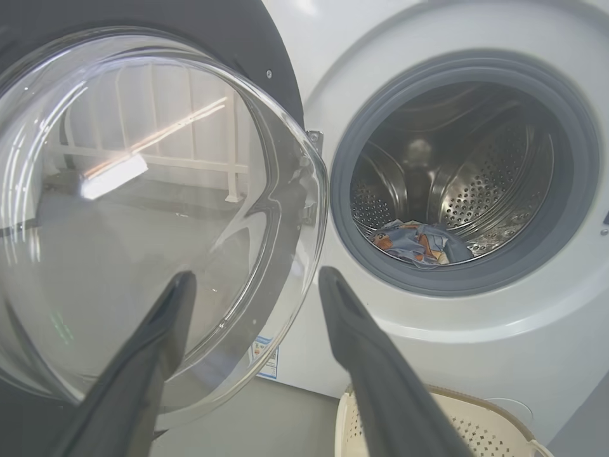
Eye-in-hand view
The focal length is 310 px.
Can you tell me which is farther away, the spot at <81, 25> or the spot at <395, 96>?
Answer: spot at <395, 96>
Give me the depth of the spot at <0, 138>. Answer in cm.
Answer: 12.2
The spot at <497, 81> — depth? Answer in cm.
Answer: 36.2
How long would a straight line from the spot at <358, 134> to the spot at <497, 81> be? Answer in cm.
Answer: 15.9
